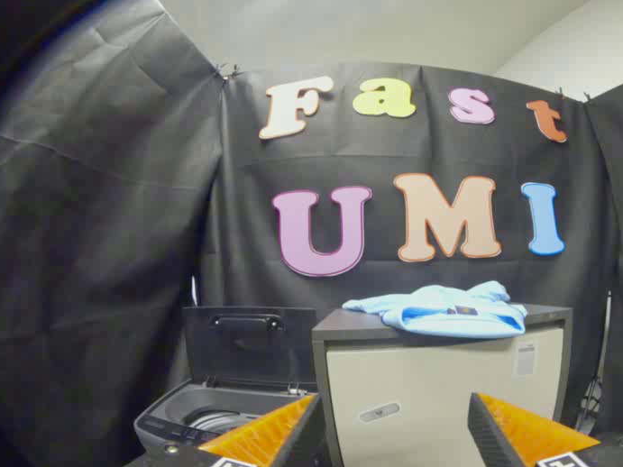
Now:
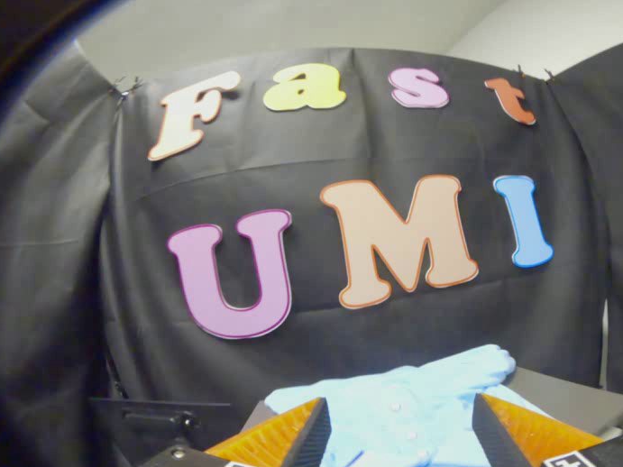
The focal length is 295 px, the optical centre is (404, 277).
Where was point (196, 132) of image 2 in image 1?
[299, 122]
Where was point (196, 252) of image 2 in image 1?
[295, 209]
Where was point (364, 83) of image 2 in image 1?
[429, 98]
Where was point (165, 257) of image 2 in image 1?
[268, 211]
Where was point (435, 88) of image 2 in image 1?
[484, 107]
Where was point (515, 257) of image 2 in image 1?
[531, 245]
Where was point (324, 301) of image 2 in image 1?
[386, 254]
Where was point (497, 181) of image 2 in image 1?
[524, 186]
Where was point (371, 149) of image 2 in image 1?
[431, 151]
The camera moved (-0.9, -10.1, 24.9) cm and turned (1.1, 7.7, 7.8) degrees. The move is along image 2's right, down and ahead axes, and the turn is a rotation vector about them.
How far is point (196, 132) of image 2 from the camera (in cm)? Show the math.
Same point in image 1: (299, 122)
Lens distortion: too large to triangulate
Estimated depth ≈ 52.5 cm
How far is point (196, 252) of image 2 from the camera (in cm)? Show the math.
Same point in image 1: (295, 209)
Lens distortion: too large to triangulate
Estimated depth ≈ 54.6 cm
